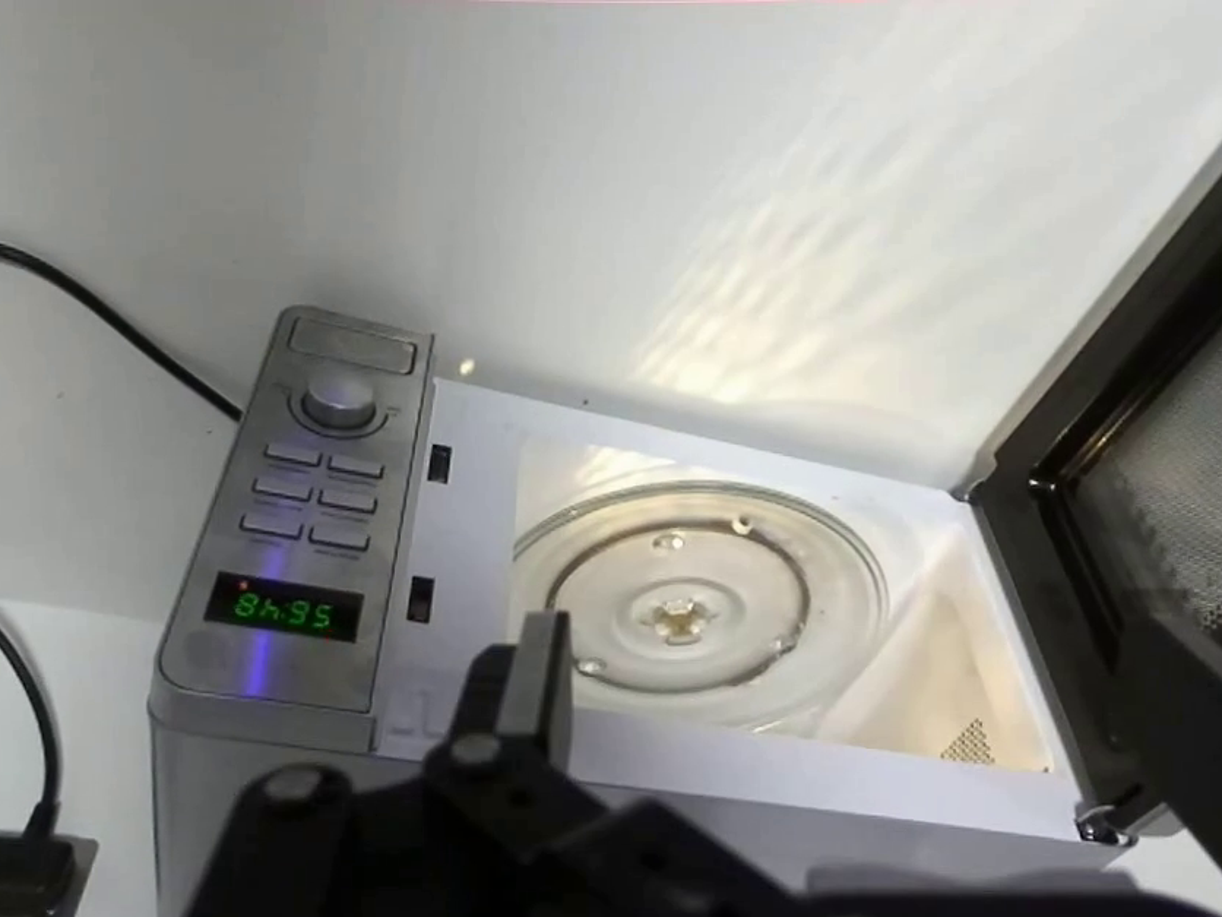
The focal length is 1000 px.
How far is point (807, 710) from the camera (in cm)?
72.2
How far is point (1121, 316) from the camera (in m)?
0.53
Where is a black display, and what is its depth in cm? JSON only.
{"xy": [250, 601], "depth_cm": 38.0}
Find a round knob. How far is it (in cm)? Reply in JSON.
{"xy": [341, 399], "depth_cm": 45.6}
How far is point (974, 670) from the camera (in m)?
0.60
